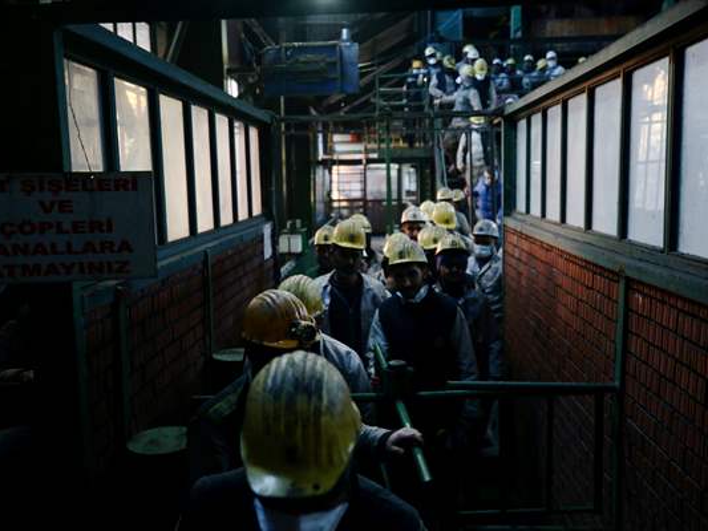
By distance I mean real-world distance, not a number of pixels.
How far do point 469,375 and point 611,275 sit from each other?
1.26 m

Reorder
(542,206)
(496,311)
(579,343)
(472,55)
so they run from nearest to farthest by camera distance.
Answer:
1. (579,343)
2. (542,206)
3. (496,311)
4. (472,55)

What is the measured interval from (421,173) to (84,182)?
68.6 feet

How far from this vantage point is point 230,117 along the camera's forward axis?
866 centimetres

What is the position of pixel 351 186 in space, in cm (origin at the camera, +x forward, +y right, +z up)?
(2810, -11, 319)

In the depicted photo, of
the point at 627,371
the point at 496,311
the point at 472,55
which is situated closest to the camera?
the point at 627,371

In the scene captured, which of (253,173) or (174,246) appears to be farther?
(253,173)

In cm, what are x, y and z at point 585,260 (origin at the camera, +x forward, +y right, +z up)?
(541, 179, 4)

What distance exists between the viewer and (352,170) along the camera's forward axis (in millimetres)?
27549

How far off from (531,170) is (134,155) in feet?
14.7

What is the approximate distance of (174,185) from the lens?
247 inches

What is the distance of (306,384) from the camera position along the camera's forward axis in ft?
6.12

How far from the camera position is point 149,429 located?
4.99 metres

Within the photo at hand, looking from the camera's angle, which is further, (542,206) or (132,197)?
(542,206)

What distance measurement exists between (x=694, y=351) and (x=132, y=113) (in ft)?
13.5

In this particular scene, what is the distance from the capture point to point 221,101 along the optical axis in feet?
25.4

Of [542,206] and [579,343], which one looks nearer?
[579,343]

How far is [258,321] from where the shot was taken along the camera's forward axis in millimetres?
3349

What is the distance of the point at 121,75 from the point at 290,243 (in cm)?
741

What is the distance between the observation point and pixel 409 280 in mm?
5530

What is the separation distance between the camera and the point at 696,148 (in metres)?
3.68

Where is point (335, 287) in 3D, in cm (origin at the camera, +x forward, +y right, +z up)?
(603, -16, -19)

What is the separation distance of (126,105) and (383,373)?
9.77 feet
